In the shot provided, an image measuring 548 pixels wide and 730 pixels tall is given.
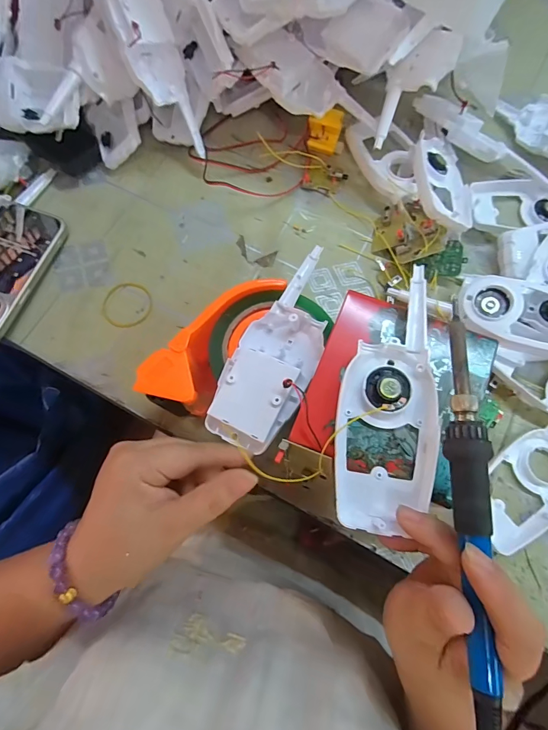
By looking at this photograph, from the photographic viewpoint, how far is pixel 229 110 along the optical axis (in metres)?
0.421

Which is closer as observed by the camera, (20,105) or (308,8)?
(308,8)

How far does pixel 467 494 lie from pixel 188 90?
1.453 feet

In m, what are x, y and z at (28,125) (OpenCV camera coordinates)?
(-0.249, -0.243, 0.379)

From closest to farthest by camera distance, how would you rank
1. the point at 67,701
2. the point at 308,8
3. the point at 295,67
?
1. the point at 67,701
2. the point at 308,8
3. the point at 295,67

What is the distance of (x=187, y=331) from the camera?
279 mm

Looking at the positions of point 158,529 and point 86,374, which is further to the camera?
point 86,374

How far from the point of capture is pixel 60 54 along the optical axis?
37.8 cm

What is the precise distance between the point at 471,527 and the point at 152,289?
1.084 feet

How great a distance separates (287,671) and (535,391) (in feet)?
0.974

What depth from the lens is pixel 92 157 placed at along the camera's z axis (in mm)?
413

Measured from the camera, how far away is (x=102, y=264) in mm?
384

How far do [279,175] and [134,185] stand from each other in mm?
160

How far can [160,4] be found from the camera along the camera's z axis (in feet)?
1.120

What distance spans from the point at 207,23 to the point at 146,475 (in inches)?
15.53

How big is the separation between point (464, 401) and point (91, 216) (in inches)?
15.96

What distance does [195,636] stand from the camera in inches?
9.45

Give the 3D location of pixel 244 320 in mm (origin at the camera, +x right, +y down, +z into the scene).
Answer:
(-24, -36, 299)

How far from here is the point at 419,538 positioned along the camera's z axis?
19.5 cm

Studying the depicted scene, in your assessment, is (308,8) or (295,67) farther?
(295,67)

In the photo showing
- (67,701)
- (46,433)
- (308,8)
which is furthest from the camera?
(46,433)

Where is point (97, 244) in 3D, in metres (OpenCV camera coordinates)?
(-0.185, -0.127, 0.391)

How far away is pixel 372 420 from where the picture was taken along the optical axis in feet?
0.774
